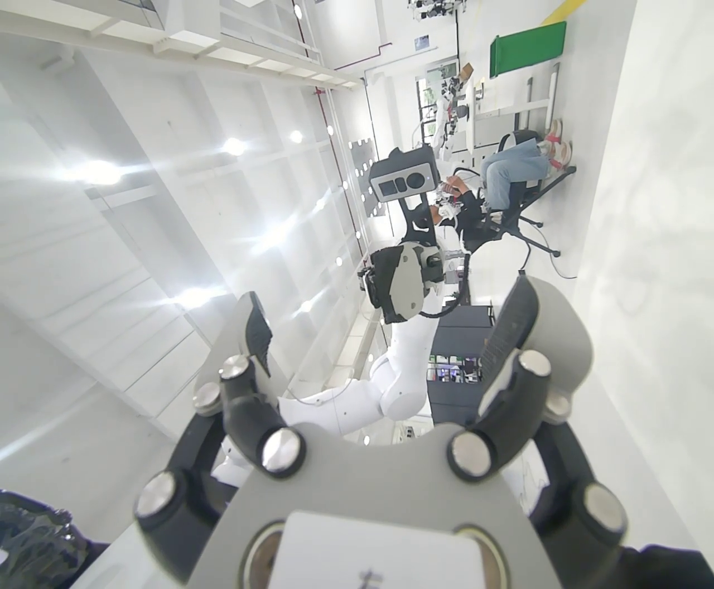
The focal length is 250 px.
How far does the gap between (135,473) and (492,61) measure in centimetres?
560.0

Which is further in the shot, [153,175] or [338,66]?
[338,66]

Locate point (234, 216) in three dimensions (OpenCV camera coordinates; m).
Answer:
(-2.161, -0.884, 3.716)

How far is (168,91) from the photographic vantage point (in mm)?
3112

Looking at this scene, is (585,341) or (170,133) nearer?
(585,341)

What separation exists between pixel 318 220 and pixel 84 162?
3.299 meters

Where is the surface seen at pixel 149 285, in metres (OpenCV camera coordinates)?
(-2.799, 0.126, 3.040)

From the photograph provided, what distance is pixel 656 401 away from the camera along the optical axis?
23.4cm

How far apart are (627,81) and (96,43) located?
14.722 ft

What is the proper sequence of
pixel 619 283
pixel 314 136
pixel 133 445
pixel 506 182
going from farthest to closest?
pixel 314 136 → pixel 133 445 → pixel 506 182 → pixel 619 283

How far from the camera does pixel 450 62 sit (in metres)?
4.719

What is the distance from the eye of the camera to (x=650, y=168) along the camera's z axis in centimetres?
23.6

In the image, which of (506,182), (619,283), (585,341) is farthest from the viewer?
(506,182)

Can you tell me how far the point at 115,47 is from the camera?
2.660m

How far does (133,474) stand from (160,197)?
332.5cm

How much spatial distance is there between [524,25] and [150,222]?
4.530 meters

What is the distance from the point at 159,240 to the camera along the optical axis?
3054mm

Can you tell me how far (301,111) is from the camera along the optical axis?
492.8 cm

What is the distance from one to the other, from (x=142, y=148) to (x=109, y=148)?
0.284 metres

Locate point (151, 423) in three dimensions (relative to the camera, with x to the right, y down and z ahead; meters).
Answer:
(-2.830, 1.846, 3.098)

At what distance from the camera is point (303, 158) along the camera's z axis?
4.929 metres

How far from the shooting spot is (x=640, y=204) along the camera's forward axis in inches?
9.86

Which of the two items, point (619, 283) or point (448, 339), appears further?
point (448, 339)
